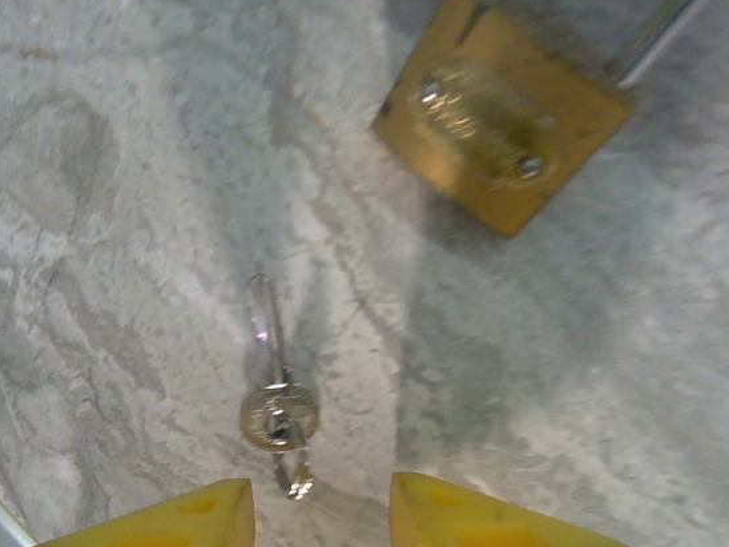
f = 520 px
Which direction, left or right as seen in the image, should the padlock at (502, 131) be nudged to get it closer to the key at (276, 410)? Return JSON. Answer: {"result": "left"}
If the padlock at (502, 131) were in the middle of the frame, which direction, left or right, would the camera turn to put the key at (276, 410) there instead? Return JSON. Answer: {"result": "left"}
